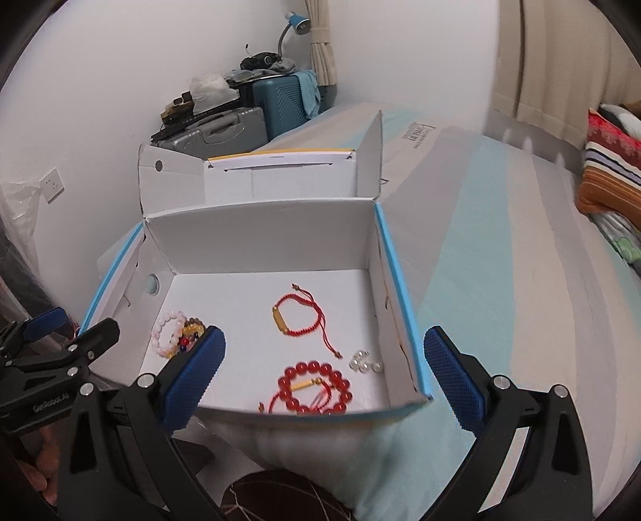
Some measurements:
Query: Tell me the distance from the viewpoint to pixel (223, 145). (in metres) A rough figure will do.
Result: Its depth is about 0.77 m.
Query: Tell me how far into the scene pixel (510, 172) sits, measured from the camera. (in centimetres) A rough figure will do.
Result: Roughly 66 cm.
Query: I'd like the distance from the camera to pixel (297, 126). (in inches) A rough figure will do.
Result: Pixel (297, 126) sits about 41 in away.
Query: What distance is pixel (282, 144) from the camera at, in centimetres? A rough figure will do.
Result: Looks like 75 cm.
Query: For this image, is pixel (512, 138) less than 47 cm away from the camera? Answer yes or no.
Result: no
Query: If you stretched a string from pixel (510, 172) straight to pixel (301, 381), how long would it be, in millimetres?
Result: They're about 918 mm apart.
